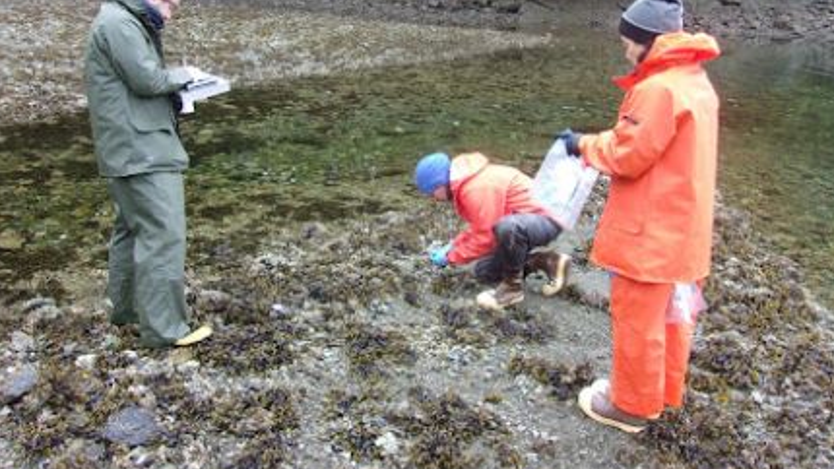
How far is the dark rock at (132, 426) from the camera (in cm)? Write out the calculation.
Opposite edges: (102, 429), (162, 429)
Real size ≈ 31.7 cm
Size in pixels = 162 - 102 = 60 px
Focal length ≈ 750 px
Distance = focal length * real size / size in pixels = 750 * 31.7 / 60 = 396.2 cm
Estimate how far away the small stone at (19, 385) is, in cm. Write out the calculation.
Opposite edges: (35, 368), (1, 401)
Real size ≈ 27.2 cm
Size in pixels = sqrt((35 - 1)^2 + (401 - 368)^2) = 47 px
Distance = focal length * real size / size in pixels = 750 * 27.2 / 47 = 434.0 cm
